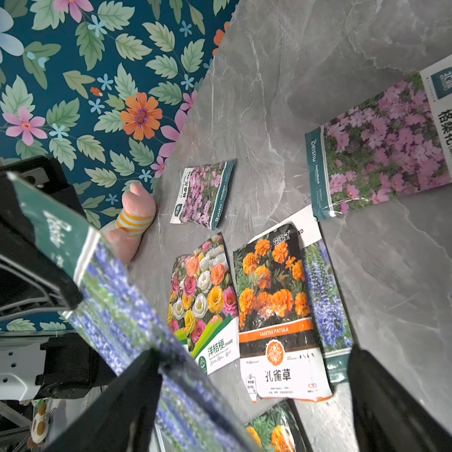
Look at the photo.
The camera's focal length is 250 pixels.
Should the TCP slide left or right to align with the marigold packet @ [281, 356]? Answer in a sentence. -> Compared with the jaws, the marigold packet @ [281, 356] is off to the right.
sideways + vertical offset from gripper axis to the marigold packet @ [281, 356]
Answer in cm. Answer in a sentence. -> The sideways and vertical offset from the gripper's axis to the marigold packet @ [281, 356] is 4 cm to the right and 16 cm down.
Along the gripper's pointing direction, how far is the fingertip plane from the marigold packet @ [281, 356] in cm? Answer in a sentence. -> Moving straight along its axis, the tool tip reaches the level of the marigold packet @ [281, 356] after 12 cm.
